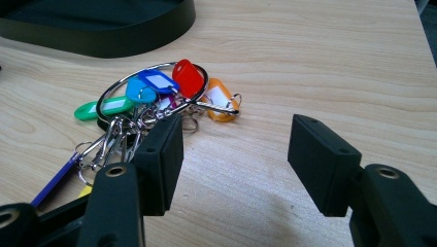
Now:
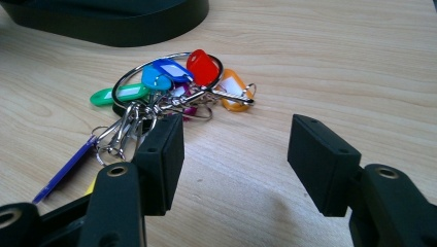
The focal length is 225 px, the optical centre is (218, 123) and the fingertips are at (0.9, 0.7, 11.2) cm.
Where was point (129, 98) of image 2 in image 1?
[113, 112]
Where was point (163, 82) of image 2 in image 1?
[147, 95]
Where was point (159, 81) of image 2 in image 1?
[143, 94]
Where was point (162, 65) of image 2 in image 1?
[148, 76]
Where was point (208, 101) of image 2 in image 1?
[194, 112]
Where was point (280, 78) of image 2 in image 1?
[266, 86]
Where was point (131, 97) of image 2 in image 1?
[116, 110]
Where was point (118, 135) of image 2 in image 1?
[101, 151]
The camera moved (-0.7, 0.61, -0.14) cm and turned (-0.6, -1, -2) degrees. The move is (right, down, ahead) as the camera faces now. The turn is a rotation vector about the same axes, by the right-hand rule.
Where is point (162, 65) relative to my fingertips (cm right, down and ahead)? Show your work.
Match in image 1: (148, 76)
Lens distortion: small
With the camera's turn undone = (148, 76) rotated by (0.6, 1, 2) degrees = (154, 71)
Parallax in x = 154 − 162 = -8 px, too small to triangulate
Depth by eye ≈ 19.2 cm
Right of the camera = (x − centre x) × depth / focal length = (162 − 218) × 19.2 / 225 = -4.8 cm
Down from the camera = (y − centre y) × depth / focal length = (65 − 123) × 19.2 / 225 = -4.9 cm
Offset = (right, down, depth) − fingertips = (-4.8, -4.9, 19.2) − (0.9, 0.7, 11.2) = (-5.7, -5.6, 8.0) cm
Would the fingertips close on that exact spot? no
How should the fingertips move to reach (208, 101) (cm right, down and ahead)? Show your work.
Match in image 1: (194, 112)
Lens distortion: small
With the camera's turn undone = (194, 112) rotated by (0.6, 1, 2) degrees = (198, 109)
Parallax in x = 198 − 208 = -10 px
Pixels from centre = 198 − 218 = -20 px
Depth = (focal length × move right − pixels from centre × move ahead) / parallax = (225 × (-0.7) − (-20) × (-0.14)) / (-10) = (-157.5 − 2.8) / (-10) = -160.3 / (-10) = 16.0 cm
Right of the camera = (x − centre x) × depth / focal length = (208 − 218) × 16.0 / 225 = -0.7 cm
Down from the camera = (y − centre y) × depth / focal length = (101 − 123) × 16.0 / 225 = -1.6 cm
Offset = (right, down, depth) − fingertips = (-0.7, -1.6, 16.0) − (0.9, 0.7, 11.2) = (-1.6, -2.3, 4.8) cm
Would the fingertips close on that exact spot? no
